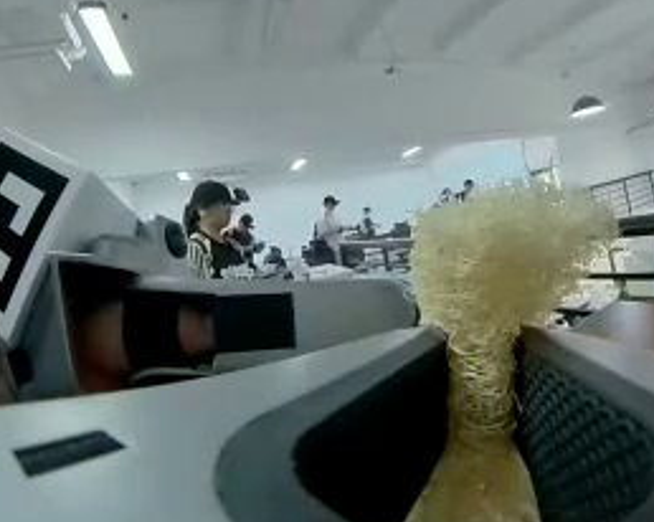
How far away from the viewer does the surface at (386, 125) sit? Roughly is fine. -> I'd say 5.3 meters.
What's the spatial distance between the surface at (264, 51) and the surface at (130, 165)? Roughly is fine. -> 2.2 meters or so.
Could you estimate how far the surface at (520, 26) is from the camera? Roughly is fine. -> Roughly 4.1 meters.
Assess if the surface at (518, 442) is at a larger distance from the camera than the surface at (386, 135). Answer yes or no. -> No.
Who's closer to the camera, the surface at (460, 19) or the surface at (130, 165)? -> I'd say the surface at (460, 19).
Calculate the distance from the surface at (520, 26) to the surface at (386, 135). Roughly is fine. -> My estimate is 2.6 meters.
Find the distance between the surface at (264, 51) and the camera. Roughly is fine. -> 4.5 meters or so.
